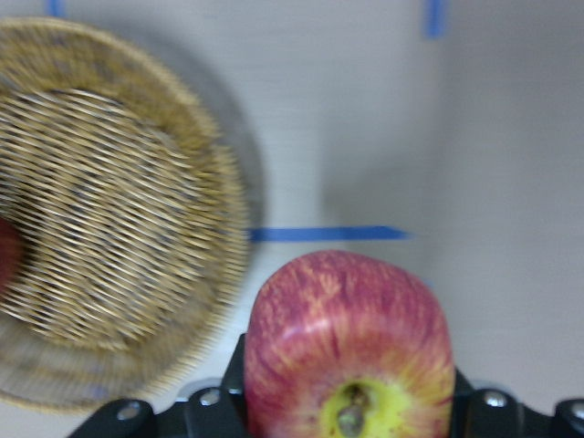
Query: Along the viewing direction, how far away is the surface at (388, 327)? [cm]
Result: 10.7 cm
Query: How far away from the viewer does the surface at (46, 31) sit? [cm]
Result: 24.3 cm
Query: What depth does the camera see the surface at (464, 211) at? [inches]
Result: 11.4 in
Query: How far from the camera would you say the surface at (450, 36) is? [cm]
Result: 26.5 cm
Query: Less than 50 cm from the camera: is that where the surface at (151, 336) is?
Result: Yes
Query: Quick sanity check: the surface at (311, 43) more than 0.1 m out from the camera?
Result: Yes
